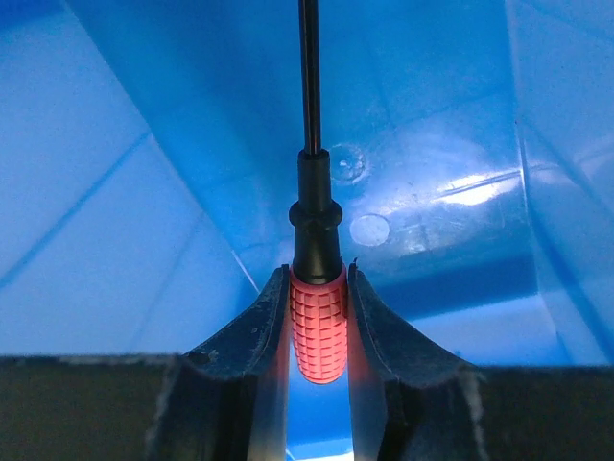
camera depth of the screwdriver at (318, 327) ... 0.139 meters
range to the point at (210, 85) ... 0.144 meters
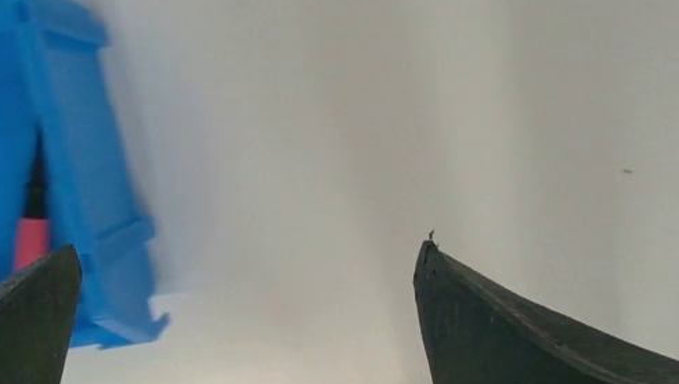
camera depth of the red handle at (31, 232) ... 0.391 meters
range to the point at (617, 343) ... 0.094 meters
